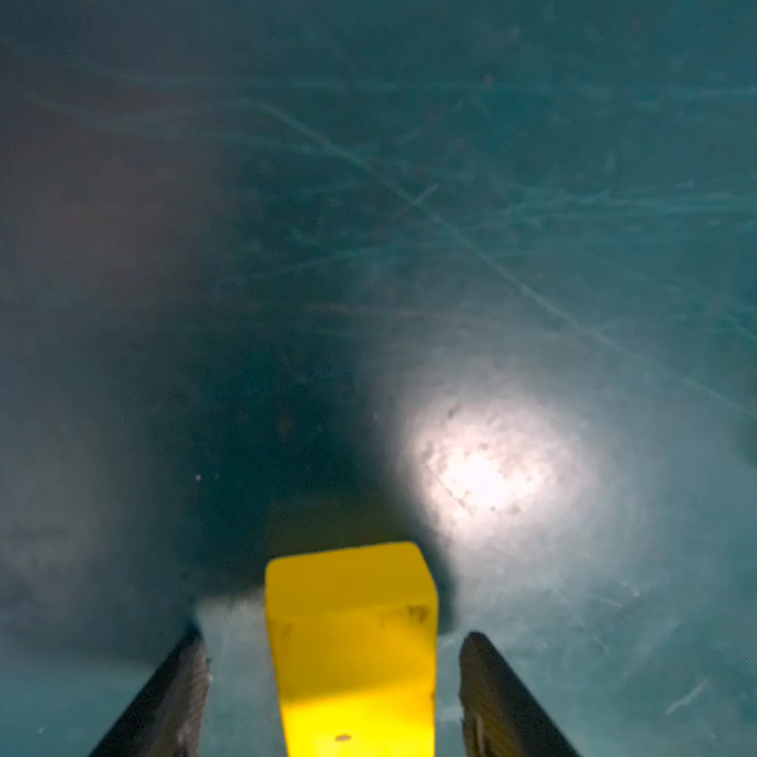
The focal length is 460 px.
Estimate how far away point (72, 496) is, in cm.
8.0
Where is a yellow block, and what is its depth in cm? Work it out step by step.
Location: (351, 602)
Edge pixels: (271, 649), (436, 649)
Apparent size = 436 - 271 = 165 px
True size ≈ 2.9 cm
Distance from the camera = focal length * true size / apparent size = 460 * 2.9 / 165 = 8.1 cm
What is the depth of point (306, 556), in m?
0.087
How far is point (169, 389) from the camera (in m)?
0.075
